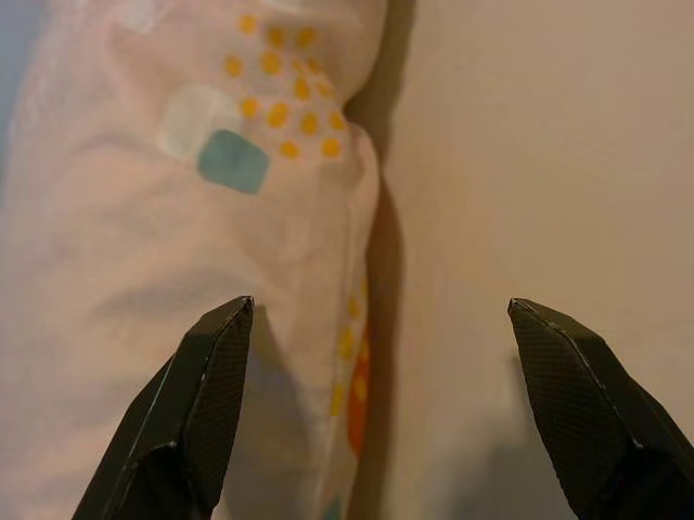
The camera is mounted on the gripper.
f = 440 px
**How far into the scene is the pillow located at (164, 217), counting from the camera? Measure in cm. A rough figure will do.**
13

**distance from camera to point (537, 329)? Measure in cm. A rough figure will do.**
10

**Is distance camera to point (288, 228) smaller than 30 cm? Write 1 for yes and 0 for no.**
1

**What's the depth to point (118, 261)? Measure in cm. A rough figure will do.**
13

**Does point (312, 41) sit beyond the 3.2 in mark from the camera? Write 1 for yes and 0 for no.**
1

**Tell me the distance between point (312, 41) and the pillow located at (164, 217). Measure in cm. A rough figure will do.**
9

